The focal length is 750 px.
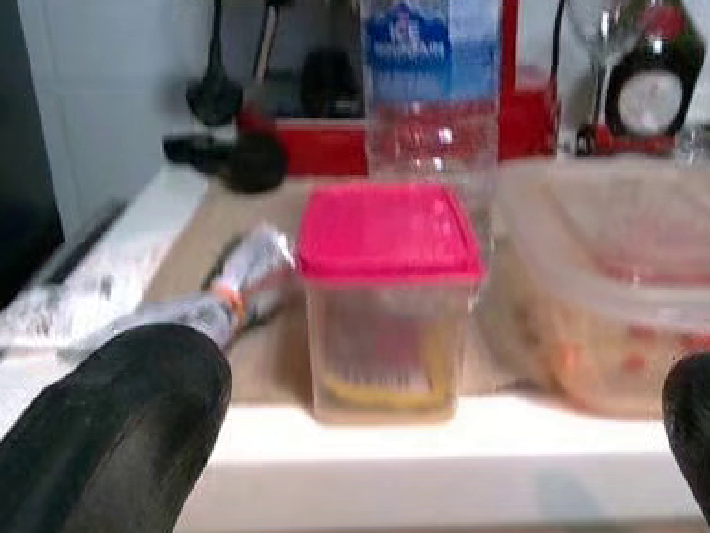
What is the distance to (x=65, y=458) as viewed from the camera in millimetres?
65

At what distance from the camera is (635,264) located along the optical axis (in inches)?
11.20

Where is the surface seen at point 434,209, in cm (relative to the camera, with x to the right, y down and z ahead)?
(3.3, -2.3, 31.1)

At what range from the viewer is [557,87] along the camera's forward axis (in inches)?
27.94

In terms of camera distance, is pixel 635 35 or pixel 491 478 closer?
pixel 491 478

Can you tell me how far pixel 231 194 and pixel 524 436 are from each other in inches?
13.03

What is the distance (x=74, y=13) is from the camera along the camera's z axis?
0.693 metres

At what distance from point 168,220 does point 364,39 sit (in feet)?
0.690

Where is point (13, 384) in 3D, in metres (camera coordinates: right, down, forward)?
(-0.140, 0.049, 0.310)

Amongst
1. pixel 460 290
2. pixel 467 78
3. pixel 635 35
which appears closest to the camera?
pixel 460 290

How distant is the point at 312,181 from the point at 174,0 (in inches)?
9.48

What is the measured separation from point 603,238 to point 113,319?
0.219 meters

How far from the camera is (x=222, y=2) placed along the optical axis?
2.179 ft

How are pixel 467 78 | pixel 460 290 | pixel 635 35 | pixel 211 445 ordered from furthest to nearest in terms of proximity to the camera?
1. pixel 635 35
2. pixel 467 78
3. pixel 460 290
4. pixel 211 445

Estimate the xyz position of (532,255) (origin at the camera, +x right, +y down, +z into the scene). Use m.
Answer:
(0.069, -0.004, 0.291)

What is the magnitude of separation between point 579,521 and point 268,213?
295 millimetres

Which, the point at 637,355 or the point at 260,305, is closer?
the point at 637,355

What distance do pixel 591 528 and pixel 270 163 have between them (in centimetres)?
35.3

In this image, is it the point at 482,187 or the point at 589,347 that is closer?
the point at 589,347

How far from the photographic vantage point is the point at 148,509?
78 mm

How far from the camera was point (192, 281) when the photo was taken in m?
0.398

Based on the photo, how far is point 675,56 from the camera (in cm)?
65.9

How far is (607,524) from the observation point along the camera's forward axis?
303mm
